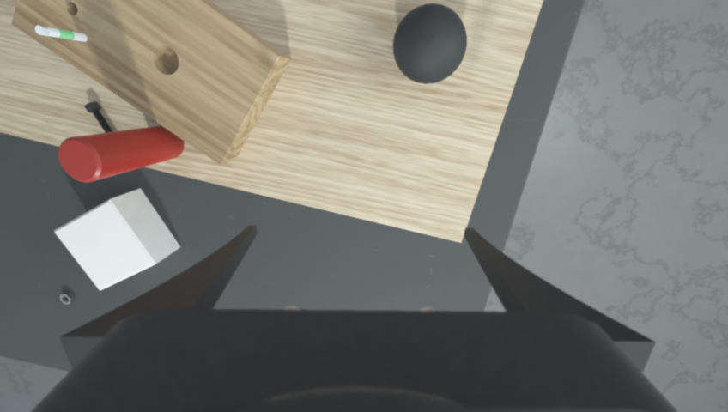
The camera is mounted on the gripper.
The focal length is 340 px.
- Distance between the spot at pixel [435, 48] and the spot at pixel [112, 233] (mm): 242
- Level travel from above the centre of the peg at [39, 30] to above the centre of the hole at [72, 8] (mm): 16
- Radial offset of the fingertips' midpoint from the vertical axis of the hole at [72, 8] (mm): 211
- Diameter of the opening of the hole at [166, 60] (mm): 16
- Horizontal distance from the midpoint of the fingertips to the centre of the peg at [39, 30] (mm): 200
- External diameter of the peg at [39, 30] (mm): 4
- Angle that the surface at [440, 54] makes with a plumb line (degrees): 66
